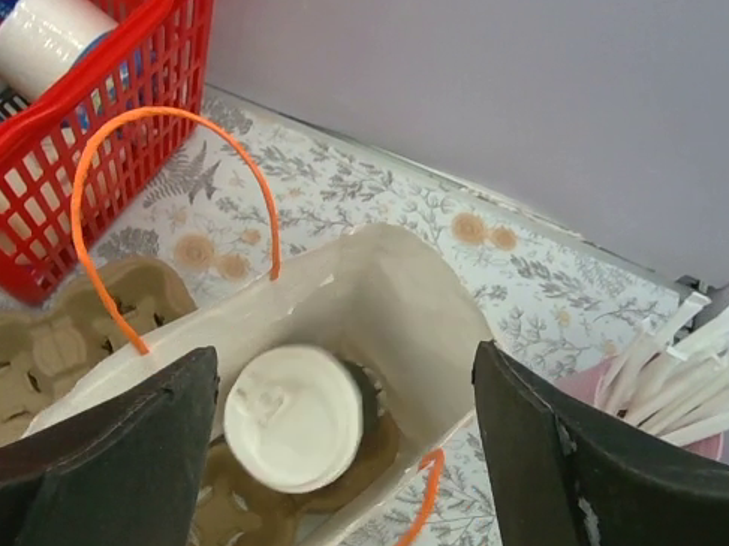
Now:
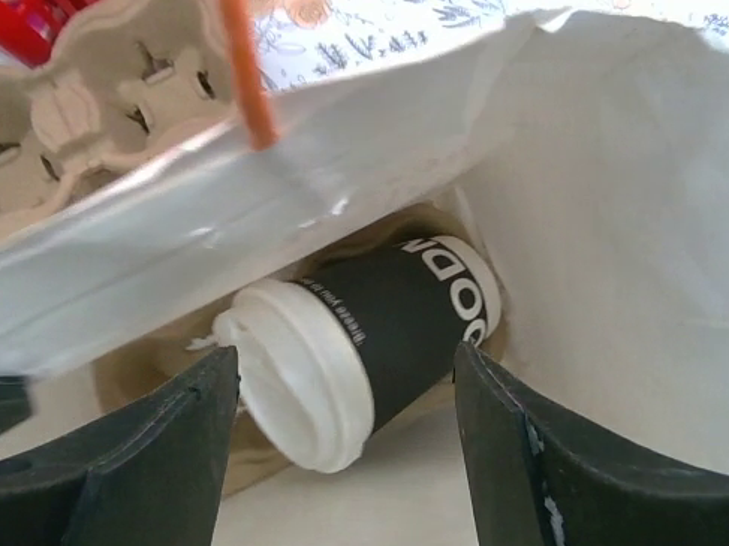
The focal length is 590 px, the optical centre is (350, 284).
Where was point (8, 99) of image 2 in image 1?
[12, 334]
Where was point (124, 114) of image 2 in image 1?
[100, 345]
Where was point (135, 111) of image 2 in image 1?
[106, 341]
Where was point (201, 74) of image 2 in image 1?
[157, 316]
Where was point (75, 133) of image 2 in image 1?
[67, 364]
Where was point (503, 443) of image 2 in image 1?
on the gripper
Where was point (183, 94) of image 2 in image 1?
[142, 330]
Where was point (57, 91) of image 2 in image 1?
[55, 333]
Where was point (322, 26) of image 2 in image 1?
[243, 280]
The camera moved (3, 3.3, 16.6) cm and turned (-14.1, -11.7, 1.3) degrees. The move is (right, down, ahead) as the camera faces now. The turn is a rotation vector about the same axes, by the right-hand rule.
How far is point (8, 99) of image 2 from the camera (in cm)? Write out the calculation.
Same point in image 1: (12, 334)
Lens distortion: small
With the camera's turn undone = (12, 334) rotated by (14.1, 11.7, -1.3) degrees = (155, 195)
Parallax in x = 155 - 8 = 147 px
Pixels from centre = 155 - 350 = -195 px
Depth = (focal length * move right - pixels from centre * move ahead) / parallax = (590 * 3 - (-195) * 16.6) / 147 = (1770 - (-3237)) / 147 = 5007 / 147 = 34.1 cm
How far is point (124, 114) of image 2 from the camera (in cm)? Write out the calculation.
Same point in image 1: (100, 345)
Lens distortion: small
With the camera's turn undone = (100, 345) rotated by (14.1, 11.7, -1.3) degrees = (232, 203)
Parallax in x = 232 - 124 = 108 px
Pixels from centre = 232 - 350 = -118 px
Depth = (focal length * move right - pixels from centre * move ahead) / parallax = (590 * 3 - (-118) * 16.6) / 108 = (1770 - (-1958.8)) / 108 = 3728.8 / 108 = 34.5 cm
